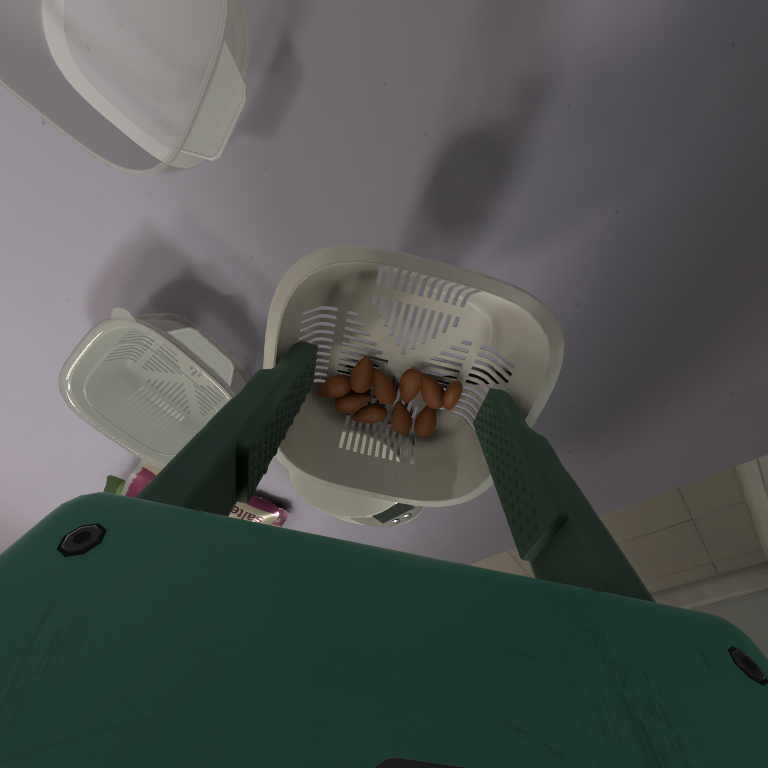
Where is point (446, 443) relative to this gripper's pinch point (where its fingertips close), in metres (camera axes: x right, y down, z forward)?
(0.030, 0.037, 0.033)

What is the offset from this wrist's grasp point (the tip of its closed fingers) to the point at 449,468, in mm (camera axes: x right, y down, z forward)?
(29, 48, 21)

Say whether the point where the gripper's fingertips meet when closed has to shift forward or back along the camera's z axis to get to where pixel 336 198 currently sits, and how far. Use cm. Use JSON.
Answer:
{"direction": "forward", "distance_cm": 5.4}

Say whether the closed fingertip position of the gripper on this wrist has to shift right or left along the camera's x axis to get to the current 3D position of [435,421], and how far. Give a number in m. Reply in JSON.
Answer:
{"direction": "right", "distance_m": 0.022}

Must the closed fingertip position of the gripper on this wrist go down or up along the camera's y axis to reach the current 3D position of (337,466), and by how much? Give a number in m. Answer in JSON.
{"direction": "down", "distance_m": 0.045}

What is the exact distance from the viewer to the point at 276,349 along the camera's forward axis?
11.7cm

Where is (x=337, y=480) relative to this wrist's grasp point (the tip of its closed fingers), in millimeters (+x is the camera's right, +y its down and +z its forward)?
(-32, 50, 7)

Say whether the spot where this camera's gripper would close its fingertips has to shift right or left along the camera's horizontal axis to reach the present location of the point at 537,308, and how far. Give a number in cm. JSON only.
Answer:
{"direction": "right", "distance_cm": 4.6}

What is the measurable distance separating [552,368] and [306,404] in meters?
0.122

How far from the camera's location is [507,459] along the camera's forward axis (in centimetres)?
11.0

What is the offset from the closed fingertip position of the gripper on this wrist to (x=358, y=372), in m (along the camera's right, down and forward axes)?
(-0.022, -0.005, 0.014)

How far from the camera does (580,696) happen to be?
0.117ft

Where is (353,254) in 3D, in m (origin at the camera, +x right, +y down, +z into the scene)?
(-0.010, -0.043, 0.099)

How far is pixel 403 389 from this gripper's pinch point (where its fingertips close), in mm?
18

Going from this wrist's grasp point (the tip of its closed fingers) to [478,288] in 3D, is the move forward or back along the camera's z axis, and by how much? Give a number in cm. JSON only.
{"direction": "back", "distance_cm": 4.4}

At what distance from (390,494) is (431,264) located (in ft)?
0.368

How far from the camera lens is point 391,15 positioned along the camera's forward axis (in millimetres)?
159

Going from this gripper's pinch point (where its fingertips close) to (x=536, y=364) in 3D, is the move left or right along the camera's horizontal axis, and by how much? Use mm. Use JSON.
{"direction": "right", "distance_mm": 56}

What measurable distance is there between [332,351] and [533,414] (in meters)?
0.103

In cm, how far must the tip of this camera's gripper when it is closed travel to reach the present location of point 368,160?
15.0
